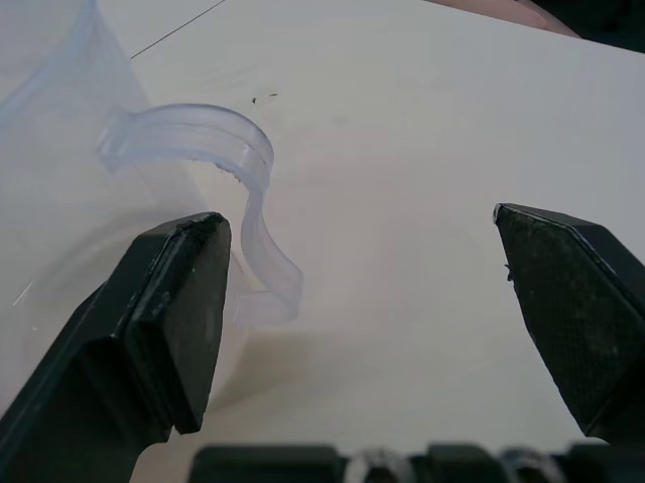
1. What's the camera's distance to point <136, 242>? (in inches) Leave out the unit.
2.8
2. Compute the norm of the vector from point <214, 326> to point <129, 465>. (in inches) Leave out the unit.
1.1
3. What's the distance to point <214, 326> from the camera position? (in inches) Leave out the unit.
3.1
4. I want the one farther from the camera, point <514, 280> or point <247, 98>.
point <247, 98>
